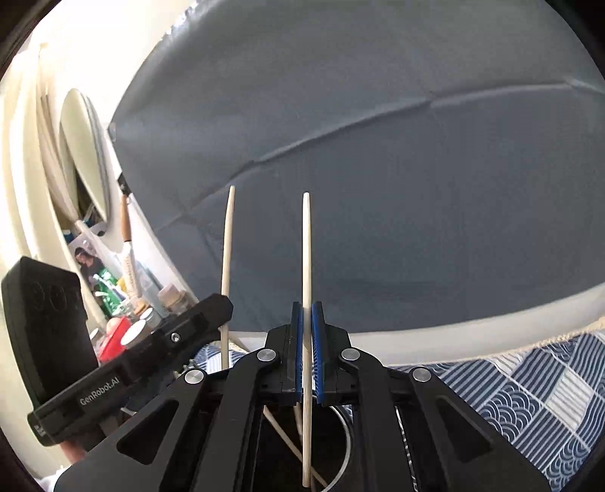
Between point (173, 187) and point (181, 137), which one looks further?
point (173, 187)

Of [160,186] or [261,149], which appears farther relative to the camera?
[160,186]

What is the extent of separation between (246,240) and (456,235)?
0.981ft

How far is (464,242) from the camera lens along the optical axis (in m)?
0.226

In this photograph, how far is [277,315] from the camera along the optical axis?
0.445 metres

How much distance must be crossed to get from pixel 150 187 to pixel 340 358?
0.491m

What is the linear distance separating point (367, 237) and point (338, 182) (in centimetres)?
7.5

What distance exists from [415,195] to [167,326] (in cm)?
25.1

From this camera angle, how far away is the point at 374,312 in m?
0.341

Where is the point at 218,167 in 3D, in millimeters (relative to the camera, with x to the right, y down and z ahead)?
(-120, -122, 304)

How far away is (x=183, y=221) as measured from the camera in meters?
0.406

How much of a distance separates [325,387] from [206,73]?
357mm

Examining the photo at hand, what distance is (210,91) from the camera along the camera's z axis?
242 mm

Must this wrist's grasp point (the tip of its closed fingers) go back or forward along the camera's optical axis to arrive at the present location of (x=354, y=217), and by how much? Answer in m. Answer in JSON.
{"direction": "forward", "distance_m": 0.140}

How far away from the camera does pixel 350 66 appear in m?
0.176

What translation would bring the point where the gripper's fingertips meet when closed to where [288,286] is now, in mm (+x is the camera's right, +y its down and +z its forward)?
(-23, 21, 254)

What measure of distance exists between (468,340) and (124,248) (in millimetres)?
727

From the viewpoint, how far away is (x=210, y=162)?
30.6cm

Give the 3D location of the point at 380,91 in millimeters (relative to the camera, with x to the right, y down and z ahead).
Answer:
(78, -158, 180)

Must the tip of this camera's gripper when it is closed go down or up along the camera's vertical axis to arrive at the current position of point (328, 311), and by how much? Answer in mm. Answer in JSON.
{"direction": "down", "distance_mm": 63}

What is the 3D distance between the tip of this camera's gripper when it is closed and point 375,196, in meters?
0.171

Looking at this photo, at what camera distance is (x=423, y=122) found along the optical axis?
0.180m

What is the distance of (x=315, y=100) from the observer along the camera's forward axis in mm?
210

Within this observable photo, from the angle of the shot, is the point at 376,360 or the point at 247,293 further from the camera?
the point at 247,293

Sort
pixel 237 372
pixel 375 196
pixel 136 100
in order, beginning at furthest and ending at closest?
pixel 136 100
pixel 375 196
pixel 237 372

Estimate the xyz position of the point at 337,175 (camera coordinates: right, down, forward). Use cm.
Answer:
(4.0, -8.5, 24.9)

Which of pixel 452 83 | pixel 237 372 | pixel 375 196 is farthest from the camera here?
pixel 375 196
